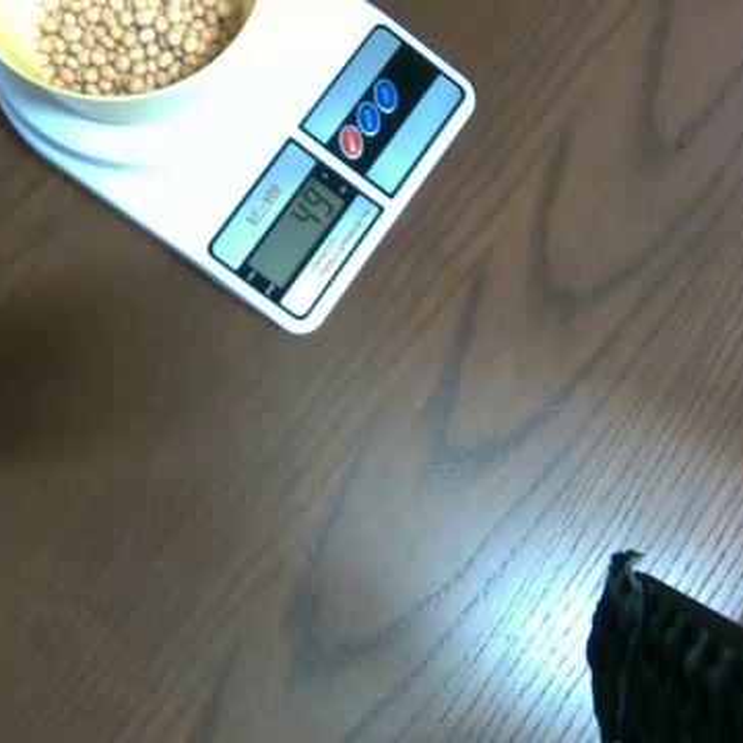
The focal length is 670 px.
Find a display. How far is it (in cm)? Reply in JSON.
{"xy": [312, 213], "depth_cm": 31.2}
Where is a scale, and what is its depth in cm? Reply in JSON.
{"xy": [271, 178], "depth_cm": 31.0}
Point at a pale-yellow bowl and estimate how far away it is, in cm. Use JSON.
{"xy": [116, 112], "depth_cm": 26.7}
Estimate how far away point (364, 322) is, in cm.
32.5
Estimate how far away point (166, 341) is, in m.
0.321
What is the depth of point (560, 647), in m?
0.310
